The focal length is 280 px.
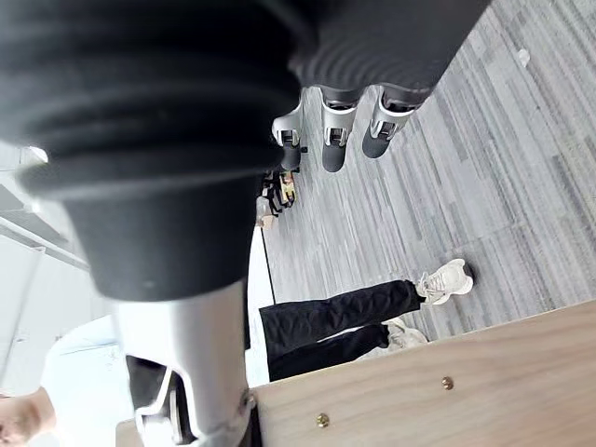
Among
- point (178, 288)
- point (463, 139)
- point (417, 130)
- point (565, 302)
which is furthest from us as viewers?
point (417, 130)

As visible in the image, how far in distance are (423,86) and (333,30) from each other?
0.152 ft

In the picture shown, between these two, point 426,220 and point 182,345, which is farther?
point 426,220

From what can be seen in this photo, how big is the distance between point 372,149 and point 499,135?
85.6 cm

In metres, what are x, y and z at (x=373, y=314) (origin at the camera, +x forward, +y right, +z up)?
(1.105, 0.332, -0.316)

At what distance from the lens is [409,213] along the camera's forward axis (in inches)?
49.15

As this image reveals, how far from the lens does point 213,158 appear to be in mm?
58

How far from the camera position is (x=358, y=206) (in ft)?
5.561

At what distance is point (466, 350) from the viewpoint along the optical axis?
0.247 m

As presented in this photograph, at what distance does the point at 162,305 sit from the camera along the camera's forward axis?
0.067 metres

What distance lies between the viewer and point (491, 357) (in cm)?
24.6

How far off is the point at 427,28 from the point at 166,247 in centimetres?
8.4

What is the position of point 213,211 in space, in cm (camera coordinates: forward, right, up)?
(6.3, -1.7, 0.5)

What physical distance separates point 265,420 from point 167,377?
0.182 m

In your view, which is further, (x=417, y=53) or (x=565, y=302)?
(x=565, y=302)

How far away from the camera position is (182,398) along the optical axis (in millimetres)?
75

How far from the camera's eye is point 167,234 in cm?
6.1

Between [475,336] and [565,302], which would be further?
[565,302]

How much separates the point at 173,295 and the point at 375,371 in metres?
0.222

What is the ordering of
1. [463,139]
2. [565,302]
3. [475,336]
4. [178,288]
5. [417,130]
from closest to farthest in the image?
[178,288]
[475,336]
[565,302]
[463,139]
[417,130]

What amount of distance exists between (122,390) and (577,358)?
985 millimetres

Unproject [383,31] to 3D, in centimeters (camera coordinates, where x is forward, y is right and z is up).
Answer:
(7.0, 2.4, 5.1)

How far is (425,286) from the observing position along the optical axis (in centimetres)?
114.6
